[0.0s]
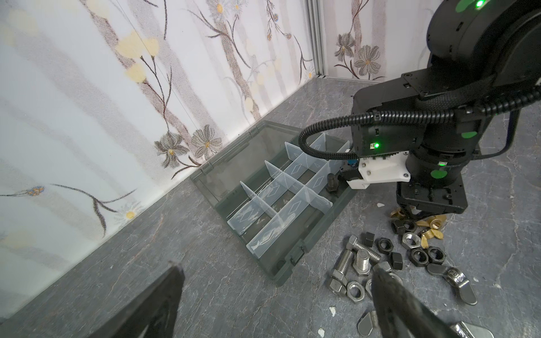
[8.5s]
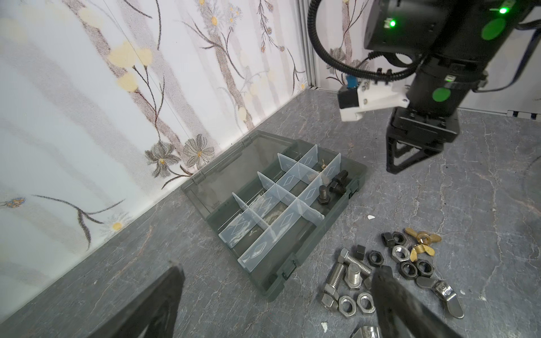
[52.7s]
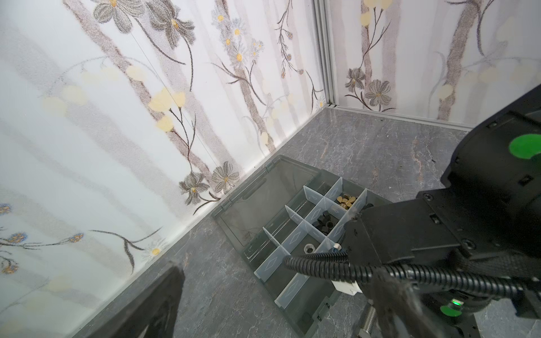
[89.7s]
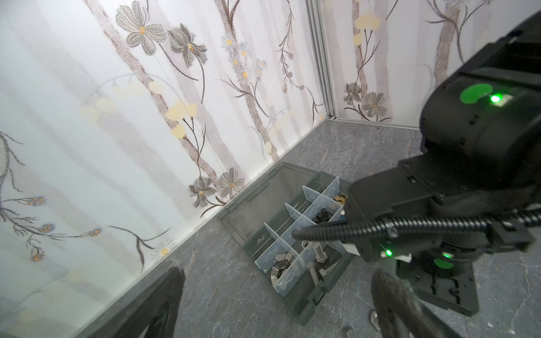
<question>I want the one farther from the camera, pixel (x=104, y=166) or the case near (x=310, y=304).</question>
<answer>Out of pixel (x=104, y=166) and the case near (x=310, y=304), the one further from the camera is pixel (x=104, y=166).</answer>
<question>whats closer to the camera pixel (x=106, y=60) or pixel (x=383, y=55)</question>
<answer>For pixel (x=106, y=60) versus pixel (x=383, y=55), closer to the camera is pixel (x=106, y=60).</answer>
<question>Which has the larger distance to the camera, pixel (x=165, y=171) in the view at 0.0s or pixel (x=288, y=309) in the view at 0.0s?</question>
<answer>Ranking pixel (x=165, y=171) in the view at 0.0s and pixel (x=288, y=309) in the view at 0.0s by depth, the farther comes out as pixel (x=165, y=171) in the view at 0.0s.</answer>
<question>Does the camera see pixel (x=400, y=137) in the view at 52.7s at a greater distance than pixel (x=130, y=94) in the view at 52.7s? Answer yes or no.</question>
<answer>Yes</answer>
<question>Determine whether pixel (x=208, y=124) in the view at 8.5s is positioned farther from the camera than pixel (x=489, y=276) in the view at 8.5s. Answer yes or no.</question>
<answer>Yes</answer>
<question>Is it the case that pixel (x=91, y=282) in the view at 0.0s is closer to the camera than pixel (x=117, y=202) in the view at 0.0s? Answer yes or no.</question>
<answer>Yes</answer>
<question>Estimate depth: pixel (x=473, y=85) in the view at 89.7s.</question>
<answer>From the lens, pixel (x=473, y=85) in the view at 89.7s is about 135 millimeters away.</answer>
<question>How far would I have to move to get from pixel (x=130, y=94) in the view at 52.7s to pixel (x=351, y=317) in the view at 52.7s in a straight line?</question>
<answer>The distance of pixel (x=130, y=94) in the view at 52.7s from pixel (x=351, y=317) in the view at 52.7s is about 628 millimeters.</answer>
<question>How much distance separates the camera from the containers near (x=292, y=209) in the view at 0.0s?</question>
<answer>The camera sees the containers near (x=292, y=209) in the view at 0.0s at a depth of 360 millimeters.</answer>
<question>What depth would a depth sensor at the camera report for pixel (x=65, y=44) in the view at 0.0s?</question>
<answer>The depth of pixel (x=65, y=44) in the view at 0.0s is 372 millimeters.</answer>
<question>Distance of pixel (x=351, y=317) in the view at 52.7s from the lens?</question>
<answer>From where the picture was taken, pixel (x=351, y=317) in the view at 52.7s is about 329 millimeters away.</answer>
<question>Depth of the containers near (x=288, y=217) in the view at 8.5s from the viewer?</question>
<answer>The depth of the containers near (x=288, y=217) in the view at 8.5s is 363 millimeters.</answer>
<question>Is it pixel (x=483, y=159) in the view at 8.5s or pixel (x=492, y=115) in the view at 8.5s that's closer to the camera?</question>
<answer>Between pixel (x=483, y=159) in the view at 8.5s and pixel (x=492, y=115) in the view at 8.5s, the one closer to the camera is pixel (x=483, y=159) in the view at 8.5s.</answer>
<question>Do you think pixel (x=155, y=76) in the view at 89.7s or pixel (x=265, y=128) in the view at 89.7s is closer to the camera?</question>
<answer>Looking at pixel (x=155, y=76) in the view at 89.7s and pixel (x=265, y=128) in the view at 89.7s, the camera sits closer to pixel (x=155, y=76) in the view at 89.7s.</answer>
